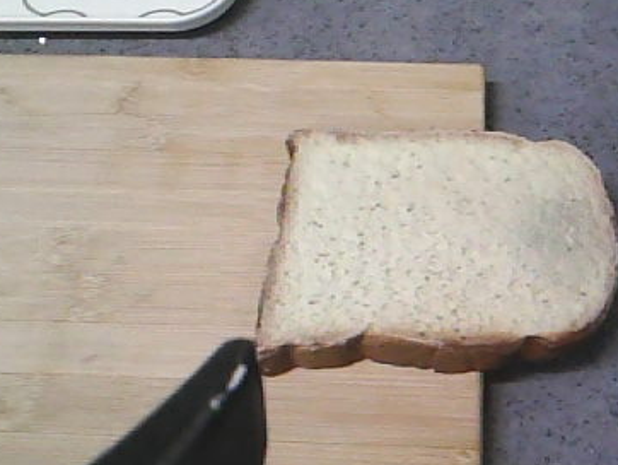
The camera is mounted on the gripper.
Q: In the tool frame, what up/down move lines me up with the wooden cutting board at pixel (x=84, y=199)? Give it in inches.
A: 3.0 in down.
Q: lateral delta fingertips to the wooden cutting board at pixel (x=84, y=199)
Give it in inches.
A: 6.2 in left.
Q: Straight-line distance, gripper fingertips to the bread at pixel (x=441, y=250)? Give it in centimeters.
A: Around 21.6 cm.
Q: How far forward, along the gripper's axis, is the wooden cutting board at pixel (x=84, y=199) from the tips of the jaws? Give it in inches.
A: Around 9.6 in.
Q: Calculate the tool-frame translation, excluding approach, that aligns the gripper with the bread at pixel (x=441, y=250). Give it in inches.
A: 0.1 in left, 3.1 in down.
